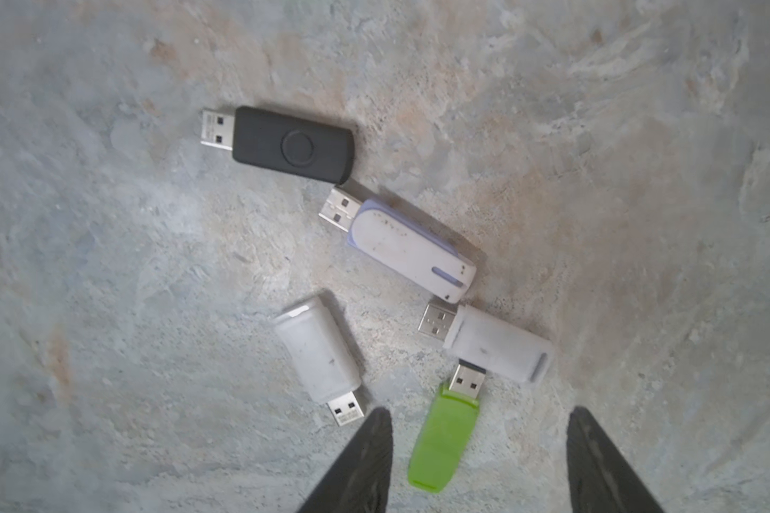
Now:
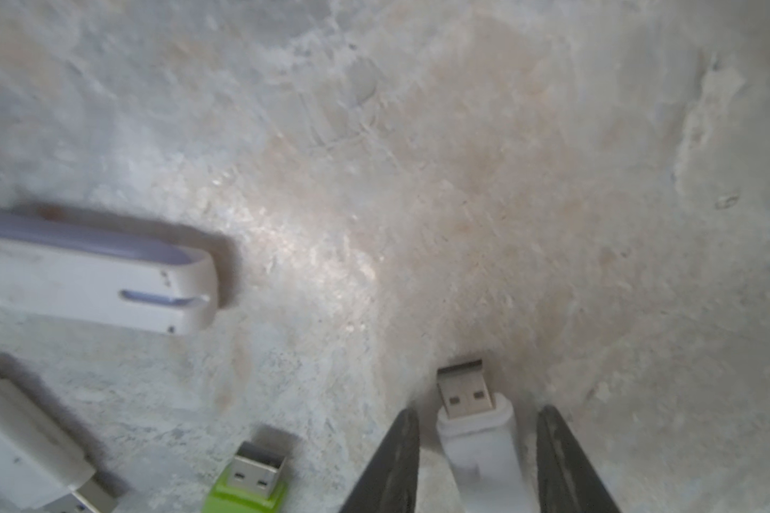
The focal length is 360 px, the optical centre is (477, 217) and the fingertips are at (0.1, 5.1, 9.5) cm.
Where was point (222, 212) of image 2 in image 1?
[492, 208]
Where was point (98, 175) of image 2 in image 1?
[429, 183]
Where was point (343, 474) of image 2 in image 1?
[521, 392]
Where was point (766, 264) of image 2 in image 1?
out of view
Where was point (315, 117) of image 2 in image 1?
[556, 159]
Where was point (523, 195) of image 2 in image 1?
[659, 209]
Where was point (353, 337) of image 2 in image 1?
[549, 290]
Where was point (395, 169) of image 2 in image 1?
[592, 190]
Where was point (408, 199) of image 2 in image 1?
[596, 206]
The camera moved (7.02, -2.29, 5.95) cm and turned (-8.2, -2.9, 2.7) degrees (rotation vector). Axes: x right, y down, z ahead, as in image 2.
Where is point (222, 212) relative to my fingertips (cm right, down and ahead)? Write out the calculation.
In image 1: (492, 208)
Lens distortion: small
Without the rotation = (492, 208) rotated by (8.2, 2.9, -2.7) degrees = (509, 155)
Disparity in x = 509 - 222 = 287 px
Pixels from centre = 509 - 477 = 32 px
Depth = (focal length * move right - pixels from centre * move ahead) / disparity = (360 * 7.02 - 32 * 5.95) / 287 = (2527.2 - 190.4) / 287 = 2336.8 / 287 = 8.1 cm
Right of the camera = (x - centre x) * depth / focal length = (222 - 477) * 8.1 / 360 = -5.7 cm
Down from the camera = (y - centre y) * depth / focal length = (212 - 217) * 8.1 / 360 = -0.1 cm
From the fingertips = (right, down, depth) - fingertips = (-5.7, -0.1, 8.1) - (0.1, 5.1, 9.5) = (-5.8, -5.2, -1.4) cm
If I closed now, would that point be between the fingertips? no
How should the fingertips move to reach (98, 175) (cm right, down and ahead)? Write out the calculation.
In image 1: (429, 183)
Lens distortion: small
Without the rotation = (429, 183) rotated by (8.2, 2.9, -2.7) degrees = (444, 132)
Disparity in x = 444 - 98 = 346 px
Pixels from centre = 444 - 477 = -33 px
Depth = (focal length * move right - pixels from centre * move ahead) / disparity = (360 * 7.02 - (-33) * 5.95) / 346 = (2527.2 - (-196.35)) / 346 = 2723.55 / 346 = 7.9 cm
Right of the camera = (x - centre x) * depth / focal length = (98 - 477) * 7.9 / 360 = -8.3 cm
Down from the camera = (y - centre y) * depth / focal length = (175 - 217) * 7.9 / 360 = -0.9 cm
From the fingertips = (right, down, depth) - fingertips = (-8.3, -0.9, 7.9) - (0.1, 5.1, 9.5) = (-8.4, -6.0, -1.6) cm
If I closed now, would that point be between the fingertips? no
